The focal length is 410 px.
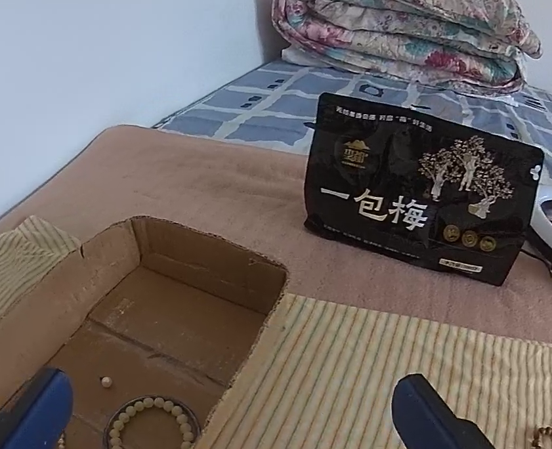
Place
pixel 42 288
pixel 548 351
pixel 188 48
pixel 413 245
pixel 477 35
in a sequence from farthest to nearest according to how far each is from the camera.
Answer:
1. pixel 477 35
2. pixel 188 48
3. pixel 413 245
4. pixel 548 351
5. pixel 42 288

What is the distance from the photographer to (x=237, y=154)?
0.591 meters

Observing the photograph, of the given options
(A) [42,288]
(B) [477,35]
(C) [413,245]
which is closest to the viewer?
(A) [42,288]

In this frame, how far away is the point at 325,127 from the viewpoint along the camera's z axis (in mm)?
399

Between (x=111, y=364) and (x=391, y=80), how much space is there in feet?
3.292

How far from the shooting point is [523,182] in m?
0.340

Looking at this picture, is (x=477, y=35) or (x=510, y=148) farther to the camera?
(x=477, y=35)

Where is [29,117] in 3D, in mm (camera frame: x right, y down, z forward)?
(-344, -161, 484)

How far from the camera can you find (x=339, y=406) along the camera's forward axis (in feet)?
0.902

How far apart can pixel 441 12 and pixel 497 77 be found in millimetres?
231

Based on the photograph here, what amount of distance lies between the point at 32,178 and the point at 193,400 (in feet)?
1.427

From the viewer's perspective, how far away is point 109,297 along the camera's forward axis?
1.120 feet

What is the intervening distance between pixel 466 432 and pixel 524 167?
34.3cm

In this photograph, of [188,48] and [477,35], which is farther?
[477,35]

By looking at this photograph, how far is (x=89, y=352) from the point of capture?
29.7 centimetres

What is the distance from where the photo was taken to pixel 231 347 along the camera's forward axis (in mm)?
309

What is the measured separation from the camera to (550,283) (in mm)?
387

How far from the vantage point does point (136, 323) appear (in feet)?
1.053

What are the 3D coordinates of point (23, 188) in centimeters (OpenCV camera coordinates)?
(-36.4, -5.9, 50.4)

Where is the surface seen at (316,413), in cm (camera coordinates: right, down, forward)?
(3.2, 13.6, 27.0)

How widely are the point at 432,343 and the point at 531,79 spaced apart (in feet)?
4.730

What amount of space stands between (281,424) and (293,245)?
0.206 meters

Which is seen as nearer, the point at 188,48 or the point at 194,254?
the point at 194,254
